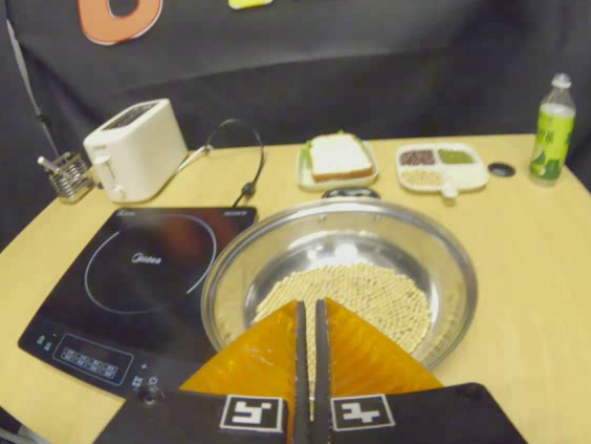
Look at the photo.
Input: Next: the spot at (x=46, y=190) or the spot at (x=188, y=228), which is closer to the camera?
Output: The spot at (x=188, y=228) is nearer.
Input: In this picture, how far from the camera is the spot at (x=238, y=253)?
Output: Roughly 40.4 centimeters from the viewpoint.
Input: I want the one farther from the camera, the spot at (x=187, y=53) or the spot at (x=33, y=286).
Output: Probably the spot at (x=187, y=53).
Input: Check: the spot at (x=365, y=17) nearer than 100 centimeters to camera?
Output: yes
Input: Checking: how far is the spot at (x=30, y=283) from my camera right now?
Output: Roughly 46.5 centimeters from the viewpoint.
Input: Please compute the straight-line distance between the spot at (x=33, y=286) and the spot at (x=188, y=228).
Output: That's roughly 33.6 centimeters.
